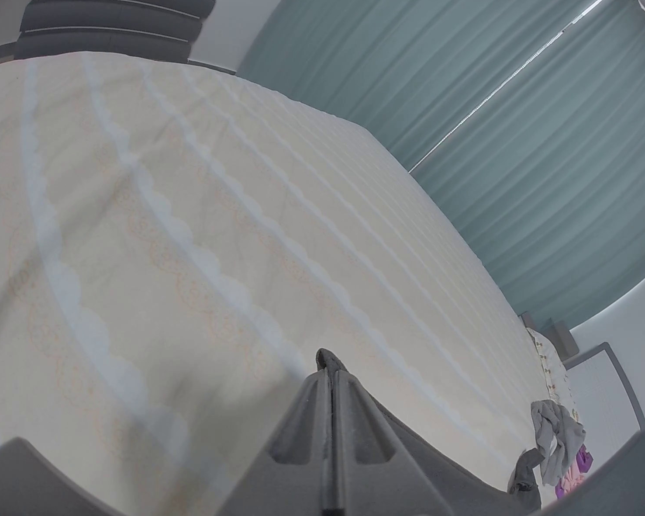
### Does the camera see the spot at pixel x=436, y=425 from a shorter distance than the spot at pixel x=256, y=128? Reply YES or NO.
YES

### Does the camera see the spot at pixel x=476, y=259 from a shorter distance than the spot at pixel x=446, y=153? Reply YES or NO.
YES

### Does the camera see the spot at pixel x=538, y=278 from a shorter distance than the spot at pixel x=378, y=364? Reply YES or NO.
NO

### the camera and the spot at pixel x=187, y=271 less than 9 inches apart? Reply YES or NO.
YES

